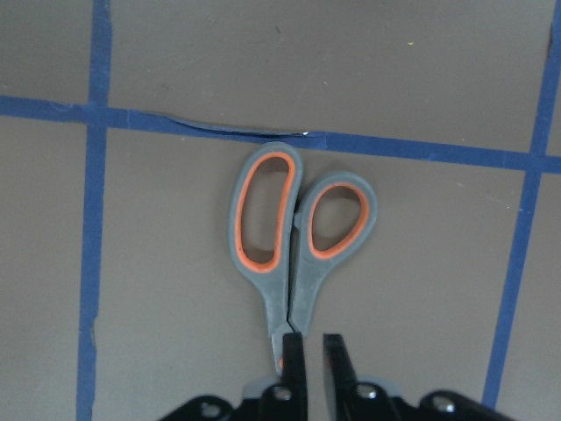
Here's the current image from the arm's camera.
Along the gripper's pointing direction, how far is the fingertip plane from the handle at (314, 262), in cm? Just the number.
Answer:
6.8
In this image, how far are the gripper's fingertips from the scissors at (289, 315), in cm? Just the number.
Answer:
7.0
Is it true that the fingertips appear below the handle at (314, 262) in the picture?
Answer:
yes
